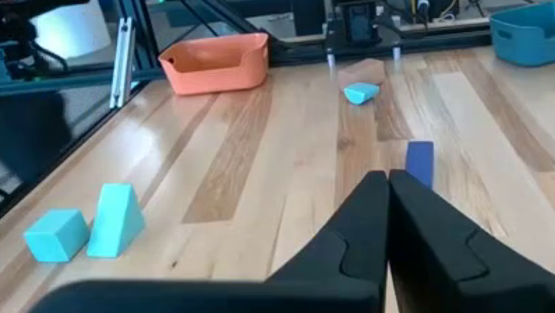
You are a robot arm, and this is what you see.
<question>Suppose you drive the end effector forward by 13 centimeters. Would you still come up short of the light cyan block at (55, 236)?</question>
<answer>yes</answer>
<question>lateral offset of the light cyan block at (55, 236) from the end effector's fingertips. No need to be exact. Reply in plain English.</question>
<answer>For the light cyan block at (55, 236): 24 centimeters to the left.</answer>
<question>Looking at the wrist camera feed, what's the up/down separation between the light cyan block at (55, 236) and the gripper's pointing line? No need to be exact. Answer in a sentence.</question>
<answer>You need 16 centimeters down.</answer>
